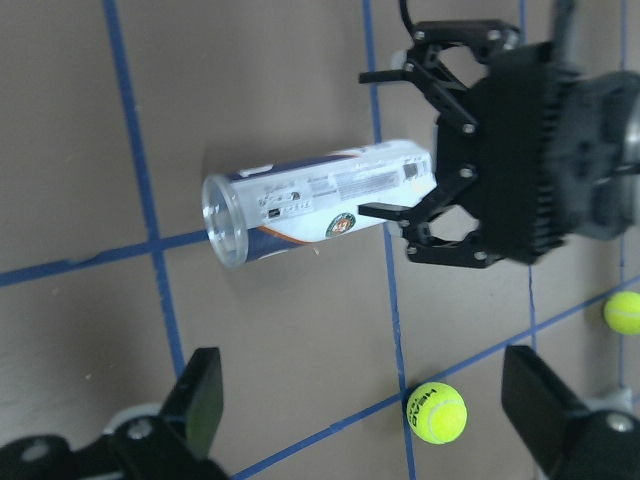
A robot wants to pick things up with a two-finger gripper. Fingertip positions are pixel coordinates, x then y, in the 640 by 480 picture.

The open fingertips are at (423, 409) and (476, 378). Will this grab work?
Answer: No

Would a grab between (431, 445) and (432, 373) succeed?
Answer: Yes

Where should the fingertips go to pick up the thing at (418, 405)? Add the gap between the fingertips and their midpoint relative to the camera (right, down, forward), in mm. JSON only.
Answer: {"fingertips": [[415, 445], [449, 375]], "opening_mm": 87, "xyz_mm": [120, 197, 537]}

